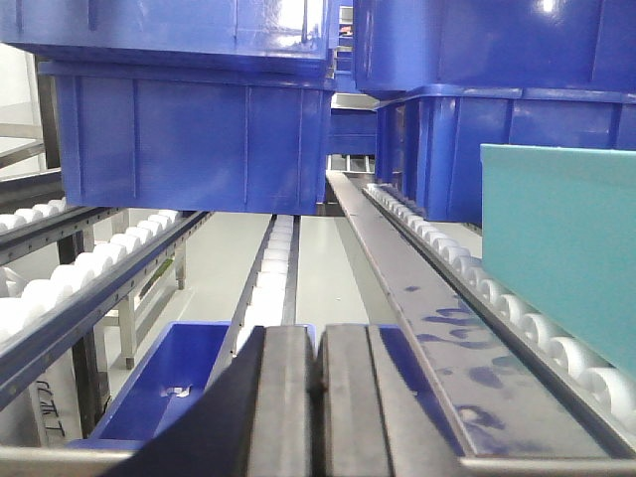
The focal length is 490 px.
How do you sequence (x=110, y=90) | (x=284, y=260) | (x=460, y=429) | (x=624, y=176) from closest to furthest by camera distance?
(x=460, y=429), (x=624, y=176), (x=284, y=260), (x=110, y=90)

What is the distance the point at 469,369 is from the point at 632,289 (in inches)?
3.39

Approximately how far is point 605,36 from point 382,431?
0.707 m

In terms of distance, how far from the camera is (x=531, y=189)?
31.9 cm

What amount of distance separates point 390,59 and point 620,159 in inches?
19.52

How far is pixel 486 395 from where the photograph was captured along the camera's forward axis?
210mm

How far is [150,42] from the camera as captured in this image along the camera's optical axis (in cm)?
49.8

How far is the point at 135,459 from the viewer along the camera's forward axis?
6.5 cm

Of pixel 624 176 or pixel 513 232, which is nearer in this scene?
pixel 624 176

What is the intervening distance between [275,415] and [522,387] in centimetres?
16.7

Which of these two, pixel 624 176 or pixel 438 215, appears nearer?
pixel 624 176

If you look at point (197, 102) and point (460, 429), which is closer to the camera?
point (460, 429)

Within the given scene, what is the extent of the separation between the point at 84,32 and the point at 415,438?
53.1 centimetres

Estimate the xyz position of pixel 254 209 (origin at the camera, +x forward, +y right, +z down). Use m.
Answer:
(0.627, -0.063, -0.009)

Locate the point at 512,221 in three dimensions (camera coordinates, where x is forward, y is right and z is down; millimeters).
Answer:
(347, 146, 3)

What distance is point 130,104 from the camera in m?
0.584

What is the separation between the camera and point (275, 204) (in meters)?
0.626

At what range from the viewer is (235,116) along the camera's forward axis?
600 mm

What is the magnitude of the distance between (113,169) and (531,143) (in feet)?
1.689

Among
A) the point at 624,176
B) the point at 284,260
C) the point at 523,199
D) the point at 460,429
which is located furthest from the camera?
the point at 284,260

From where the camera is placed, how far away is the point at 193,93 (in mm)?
585

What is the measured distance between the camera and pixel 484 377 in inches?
8.61

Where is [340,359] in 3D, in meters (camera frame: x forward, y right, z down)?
(0.093, 0.007, 0.027)
